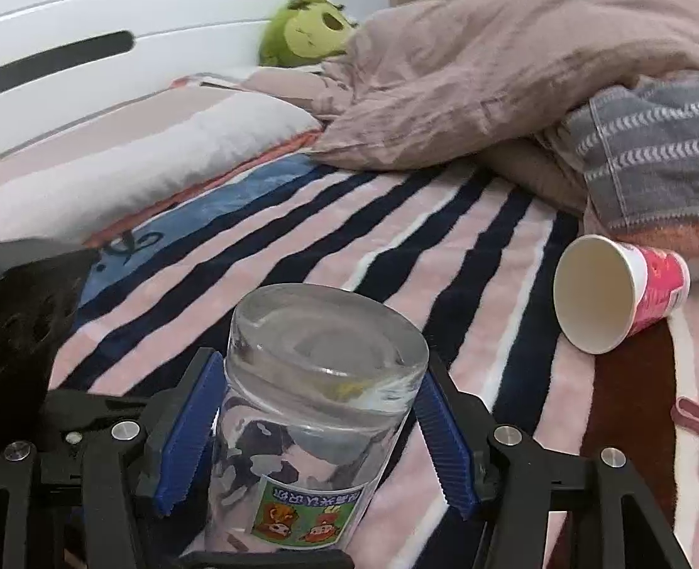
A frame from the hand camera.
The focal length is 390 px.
<question>So how far away from us is point column 212, row 138 in this picture, in centimeters? Round it. Just the number.</question>
<answer>50</answer>
<question>i need the depth for point column 286, row 115
(in centimeters) Round it. Just the number.</question>
<answer>62</answer>
<question>Quick one: point column 117, row 296 nearer the lens than point column 100, row 95?</question>
<answer>yes</answer>
